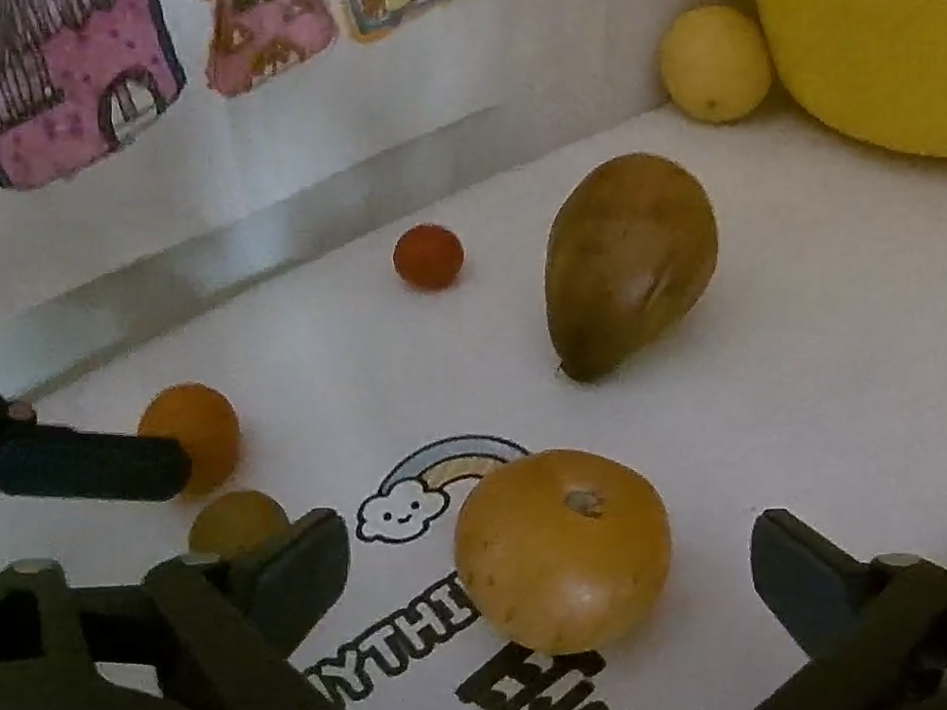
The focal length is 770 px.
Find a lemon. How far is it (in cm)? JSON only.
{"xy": [716, 64], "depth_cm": 34.2}
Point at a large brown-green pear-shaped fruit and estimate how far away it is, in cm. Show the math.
Pixel: (629, 267)
Opposite edges: (548, 333), (699, 183)
Size in the image = √((699 - 548)² + (333 - 183)²) = 213 px
Real size ≈ 6.5 cm
Depth = focal length × real size / size in the image = 770 × 6.5 / 213 = 23.5 cm
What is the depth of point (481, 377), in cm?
24.1
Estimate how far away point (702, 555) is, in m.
0.18
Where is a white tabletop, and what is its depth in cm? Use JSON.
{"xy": [901, 349], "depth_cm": 23.4}
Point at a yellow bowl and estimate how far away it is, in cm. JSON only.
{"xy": [921, 72], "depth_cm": 26.9}
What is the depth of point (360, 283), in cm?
28.4
